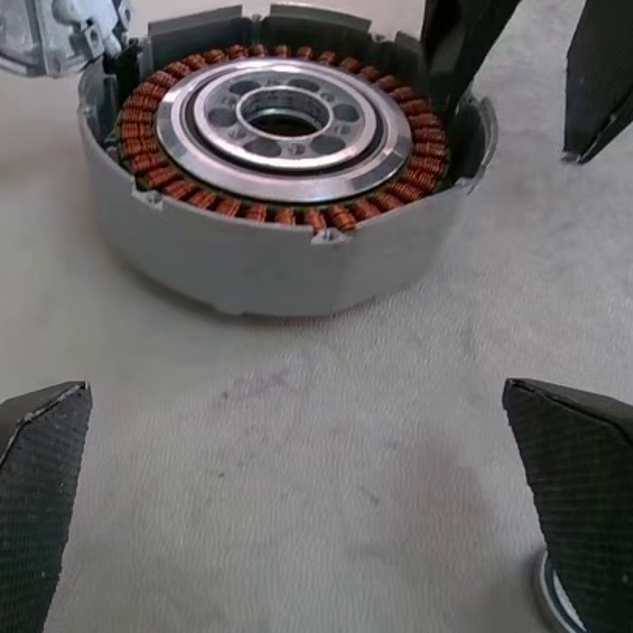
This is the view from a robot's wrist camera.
Q1. Is the housing more than 5 cm in width?
A1. yes

Q2. Need depth of the housing from the camera. Roughly is fine.
A2. 13 cm

